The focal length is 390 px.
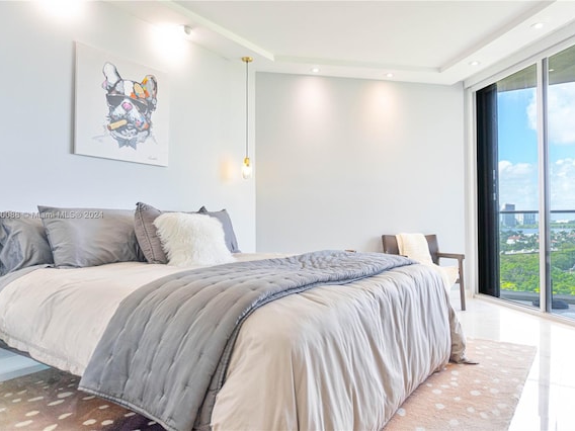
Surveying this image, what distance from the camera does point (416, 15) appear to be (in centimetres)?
332

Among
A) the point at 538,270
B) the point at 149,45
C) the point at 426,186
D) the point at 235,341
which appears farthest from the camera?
the point at 426,186

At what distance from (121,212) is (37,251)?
24.3 inches

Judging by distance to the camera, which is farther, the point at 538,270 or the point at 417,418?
the point at 538,270

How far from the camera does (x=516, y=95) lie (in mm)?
4324

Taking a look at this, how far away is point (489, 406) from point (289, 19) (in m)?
3.22

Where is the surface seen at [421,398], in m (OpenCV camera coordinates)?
(0.71, 0.97, 2.06)

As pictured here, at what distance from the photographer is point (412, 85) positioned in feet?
16.0

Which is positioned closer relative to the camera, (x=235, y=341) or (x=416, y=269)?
(x=235, y=341)

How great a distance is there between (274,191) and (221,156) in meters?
0.80

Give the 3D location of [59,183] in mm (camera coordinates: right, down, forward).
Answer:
(-1543, -216, 2692)

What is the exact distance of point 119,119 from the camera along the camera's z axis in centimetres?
303

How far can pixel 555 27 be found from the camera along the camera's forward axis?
3457 millimetres

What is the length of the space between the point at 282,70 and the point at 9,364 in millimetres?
3639

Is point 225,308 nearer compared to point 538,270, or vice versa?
point 225,308

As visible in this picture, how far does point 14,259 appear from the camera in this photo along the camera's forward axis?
7.49 ft

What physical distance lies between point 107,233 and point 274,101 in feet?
8.58

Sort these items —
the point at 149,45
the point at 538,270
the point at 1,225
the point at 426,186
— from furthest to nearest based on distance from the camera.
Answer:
the point at 426,186, the point at 538,270, the point at 149,45, the point at 1,225

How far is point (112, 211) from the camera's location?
276 centimetres

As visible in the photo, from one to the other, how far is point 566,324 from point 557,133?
6.02 feet

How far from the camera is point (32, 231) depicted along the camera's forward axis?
92.7 inches

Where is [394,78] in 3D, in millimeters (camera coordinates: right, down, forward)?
(1301, -1668, 4729)

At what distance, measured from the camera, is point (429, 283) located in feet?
7.64
